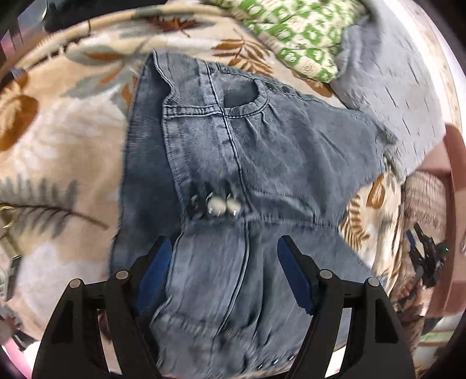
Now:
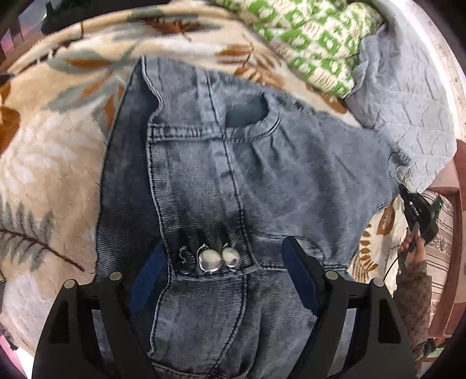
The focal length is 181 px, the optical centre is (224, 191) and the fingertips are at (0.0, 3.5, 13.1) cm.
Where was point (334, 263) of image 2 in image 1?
[324, 222]
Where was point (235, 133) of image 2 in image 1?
[232, 111]
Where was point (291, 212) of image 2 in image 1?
[282, 174]
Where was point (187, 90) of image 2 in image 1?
[192, 78]
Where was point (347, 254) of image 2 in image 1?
[336, 215]
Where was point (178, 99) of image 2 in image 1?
[184, 86]
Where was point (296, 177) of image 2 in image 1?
[284, 146]
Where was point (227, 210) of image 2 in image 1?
[229, 169]
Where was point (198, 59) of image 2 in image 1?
[198, 53]
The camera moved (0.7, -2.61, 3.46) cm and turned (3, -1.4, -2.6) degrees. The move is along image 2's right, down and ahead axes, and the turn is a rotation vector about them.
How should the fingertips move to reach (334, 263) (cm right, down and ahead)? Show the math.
Match in image 1: (324, 222)
Lens distortion: too large to triangulate
Depth ≈ 17.0 cm
Right of the camera ≈ 12.9 cm
Down from the camera ≈ 8.4 cm
From the fingertips = (right, down, depth) − fingertips = (12.9, 8.4, 17.0) − (0.0, 3.5, 13.1) = (12.9, 4.9, 3.9) cm
Between the fingers? no
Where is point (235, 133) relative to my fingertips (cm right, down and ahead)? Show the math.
Match in image 1: (232, 111)
Lens distortion: too large to triangulate
Depth ≈ 15.5 cm
Right of the camera = (x − centre x) × depth / focal length = (235 − 224) × 15.5 / 181 = 0.9 cm
Down from the camera = (y − centre y) × depth / focal length = (133 − 191) × 15.5 / 181 = -5.0 cm
From the fingertips = (right, down, depth) − fingertips = (0.9, -5.0, 15.5) − (0.0, 3.5, 13.1) = (0.9, -8.5, 2.4) cm
Between the fingers? no
